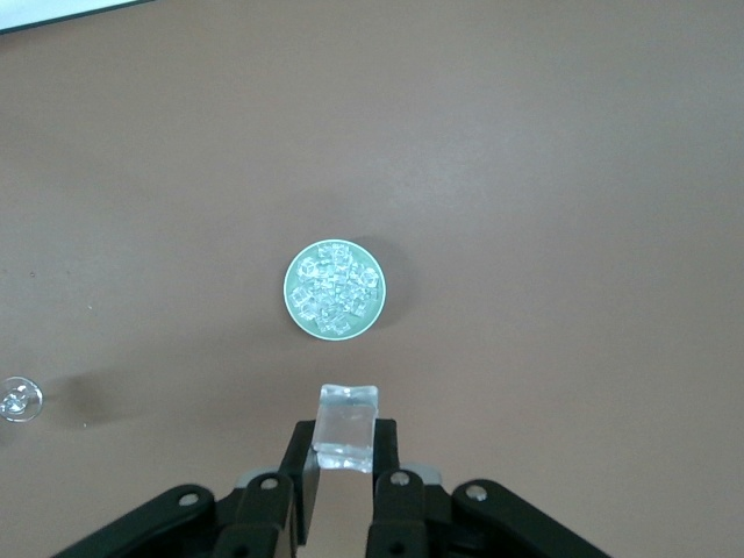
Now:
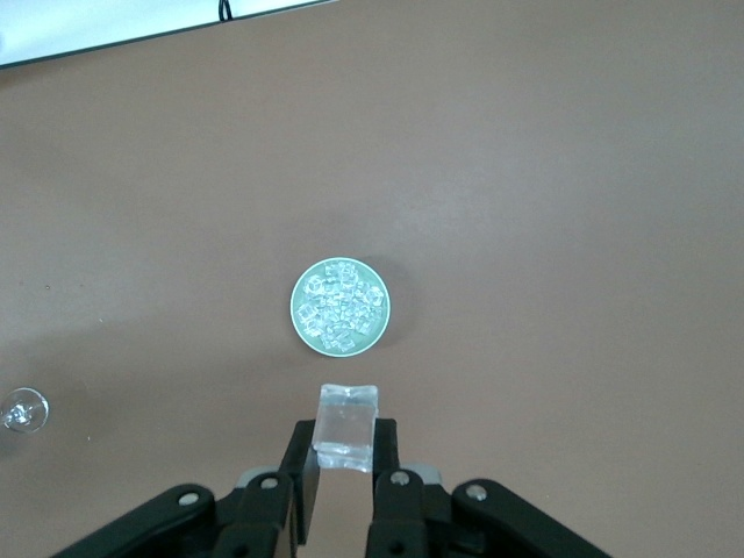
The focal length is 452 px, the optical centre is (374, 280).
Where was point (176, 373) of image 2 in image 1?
[169, 359]
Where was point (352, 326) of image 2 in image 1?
[347, 308]
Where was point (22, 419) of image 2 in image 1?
[16, 407]
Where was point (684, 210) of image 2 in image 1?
[686, 184]
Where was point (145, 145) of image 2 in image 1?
[127, 124]
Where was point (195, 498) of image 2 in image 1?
on the gripper
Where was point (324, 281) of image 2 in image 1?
[318, 264]
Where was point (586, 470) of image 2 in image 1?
[583, 446]
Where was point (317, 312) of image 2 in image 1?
[312, 295]
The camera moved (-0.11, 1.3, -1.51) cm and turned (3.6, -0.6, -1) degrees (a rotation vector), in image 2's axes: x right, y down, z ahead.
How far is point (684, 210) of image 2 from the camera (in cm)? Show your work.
Same point in image 1: (686, 184)
Lens distortion: small
With the camera's turn undone = (686, 184) rotated by (-3.6, 0.6, 1) degrees = (691, 218)
Disparity in y = 218 − 210 = 8 px, too small to triangulate
Depth by eye ≈ 64.3 cm
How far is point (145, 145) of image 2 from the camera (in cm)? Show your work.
Same point in image 1: (127, 124)
Lens distortion: small
With the camera's turn undone = (127, 124) rotated by (-3.6, 0.6, 1) degrees = (140, 152)
Disparity in y = 152 − 145 = 7 px, too small to triangulate
Depth by eye ≈ 65.7 cm
